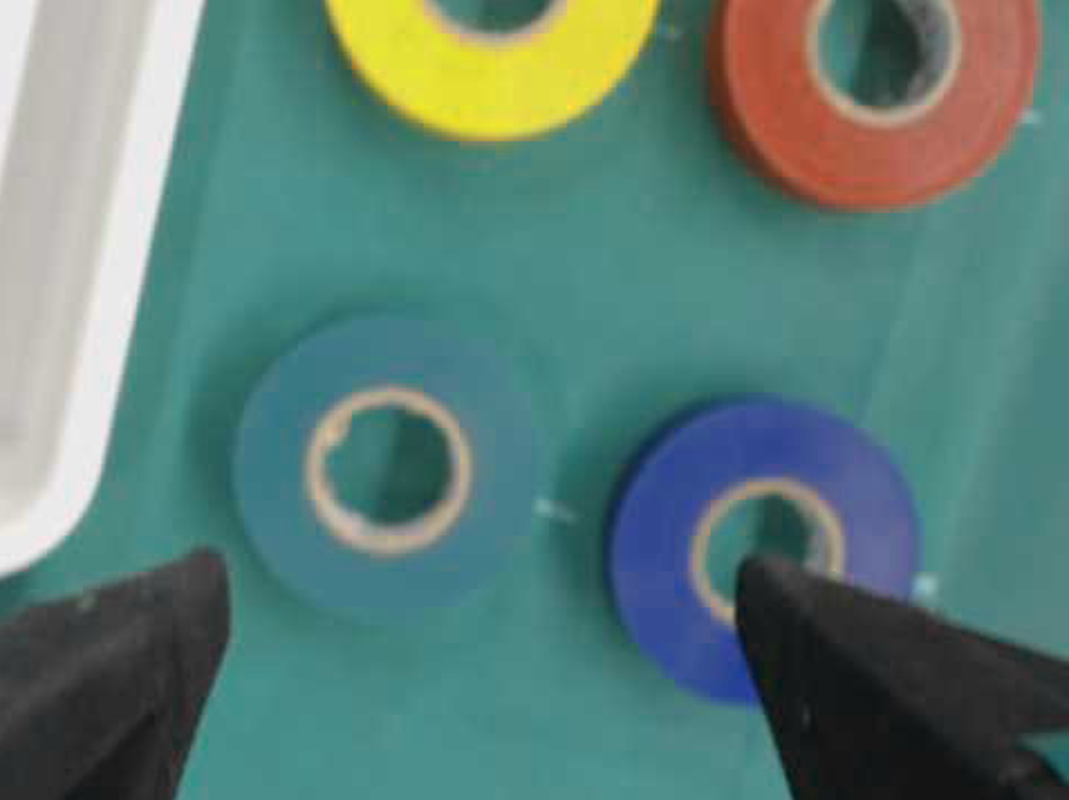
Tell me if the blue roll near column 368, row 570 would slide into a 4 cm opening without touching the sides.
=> nope
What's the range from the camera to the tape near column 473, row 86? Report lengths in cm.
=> I'd estimate 32.0 cm.
